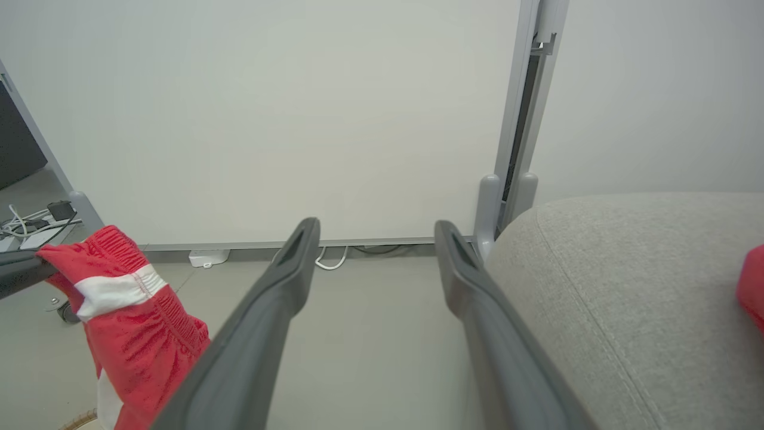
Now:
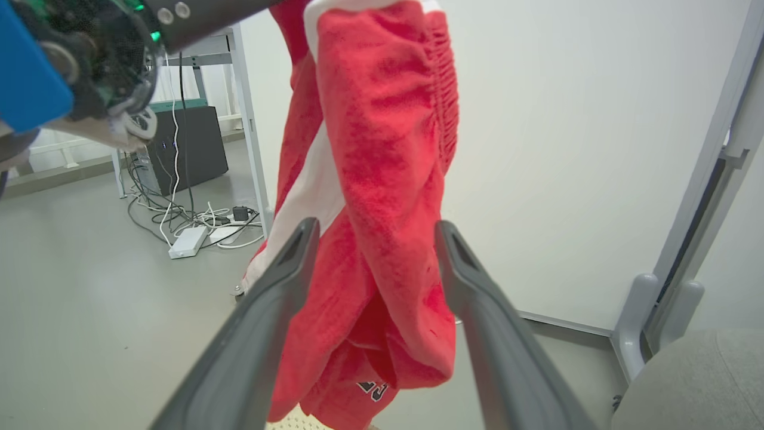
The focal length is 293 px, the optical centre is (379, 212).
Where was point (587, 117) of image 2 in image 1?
[404, 14]
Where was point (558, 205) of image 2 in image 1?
[399, 121]
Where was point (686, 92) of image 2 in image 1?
out of view
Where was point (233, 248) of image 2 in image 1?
hidden
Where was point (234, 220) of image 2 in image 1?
[54, 220]
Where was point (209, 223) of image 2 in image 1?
[18, 231]
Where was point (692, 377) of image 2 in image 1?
[516, 256]
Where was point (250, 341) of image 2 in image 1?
on the gripper
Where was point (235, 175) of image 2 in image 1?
[58, 166]
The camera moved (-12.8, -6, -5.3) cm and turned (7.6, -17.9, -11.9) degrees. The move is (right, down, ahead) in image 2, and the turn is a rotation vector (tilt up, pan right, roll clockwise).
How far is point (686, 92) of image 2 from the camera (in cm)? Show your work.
In image 1: out of view, so can't triangulate
Depth ≈ 44.9 cm
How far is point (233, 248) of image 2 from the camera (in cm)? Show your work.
In image 1: hidden, so can't triangulate
Depth ≈ 117.6 cm
